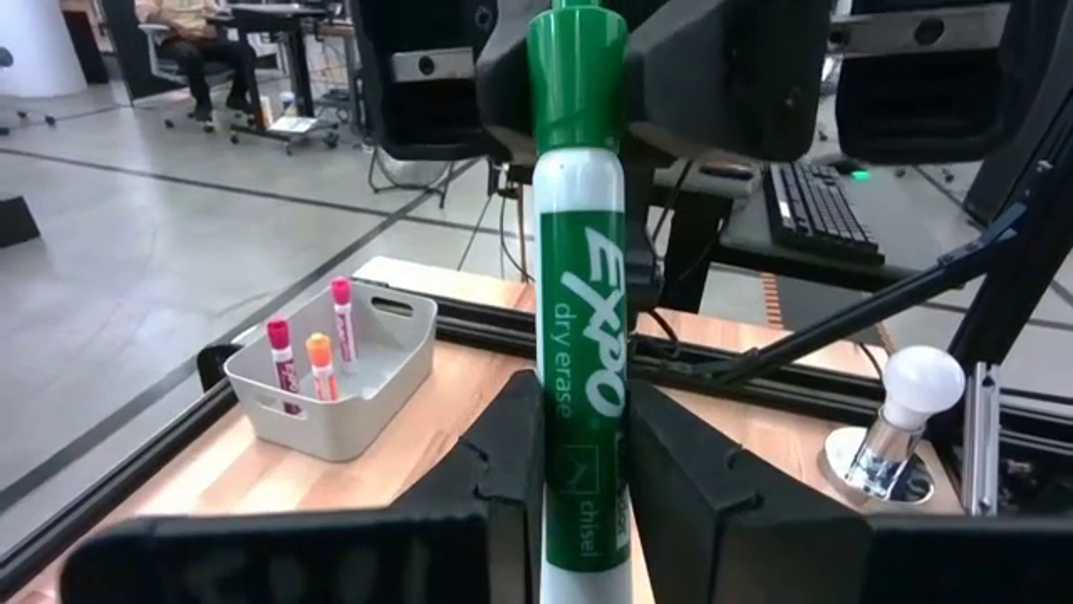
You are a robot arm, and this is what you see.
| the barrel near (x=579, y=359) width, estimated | 0.015 metres. |
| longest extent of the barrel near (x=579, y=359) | 0.074 metres. |
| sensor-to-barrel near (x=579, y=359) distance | 0.094 metres. |
